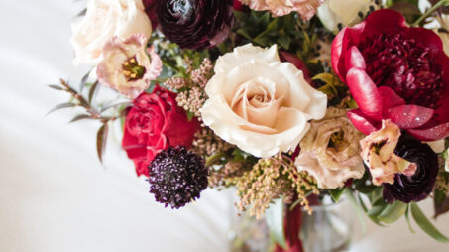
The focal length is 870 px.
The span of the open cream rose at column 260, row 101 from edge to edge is 2.8 inches.
